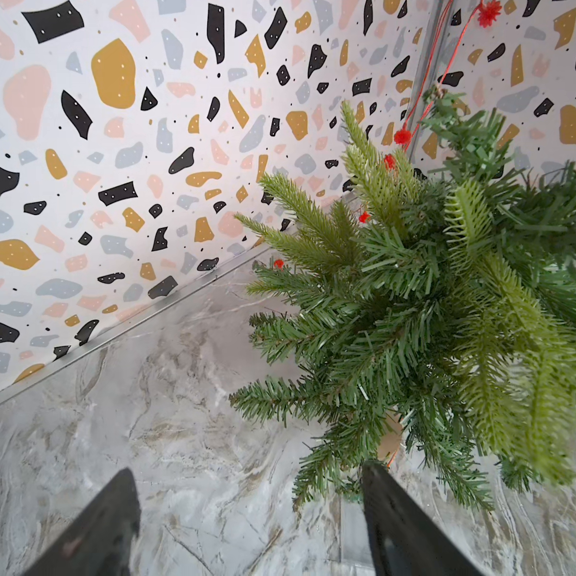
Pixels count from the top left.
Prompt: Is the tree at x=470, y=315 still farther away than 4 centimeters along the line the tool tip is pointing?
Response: Yes

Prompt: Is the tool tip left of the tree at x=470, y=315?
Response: Yes

